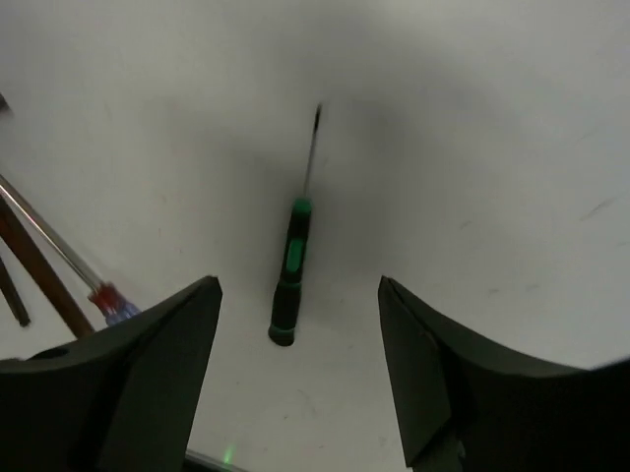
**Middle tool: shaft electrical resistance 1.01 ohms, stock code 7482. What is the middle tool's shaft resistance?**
1.01 ohms

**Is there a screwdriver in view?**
Yes, there is a screwdriver in view.

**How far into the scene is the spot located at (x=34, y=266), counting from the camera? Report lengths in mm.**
248 millimetres

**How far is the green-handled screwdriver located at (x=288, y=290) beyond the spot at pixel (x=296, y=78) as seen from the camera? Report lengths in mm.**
55 millimetres

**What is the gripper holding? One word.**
Nothing

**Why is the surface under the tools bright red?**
It's not red; it's whitish-grey.

